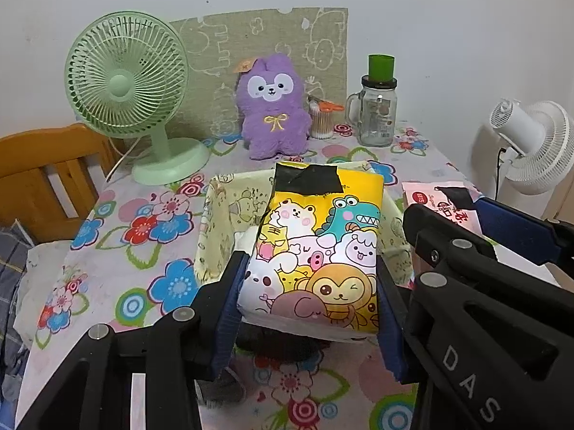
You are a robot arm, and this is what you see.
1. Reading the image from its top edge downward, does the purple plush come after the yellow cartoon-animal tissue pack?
no
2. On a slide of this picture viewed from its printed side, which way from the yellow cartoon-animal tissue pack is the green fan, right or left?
left
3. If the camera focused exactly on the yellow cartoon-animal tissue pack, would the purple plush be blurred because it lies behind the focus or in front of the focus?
behind the focus
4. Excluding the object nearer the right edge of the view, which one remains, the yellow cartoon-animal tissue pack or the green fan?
the green fan
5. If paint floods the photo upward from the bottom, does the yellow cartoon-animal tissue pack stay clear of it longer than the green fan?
no
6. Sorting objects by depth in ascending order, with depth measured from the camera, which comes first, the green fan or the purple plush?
the green fan
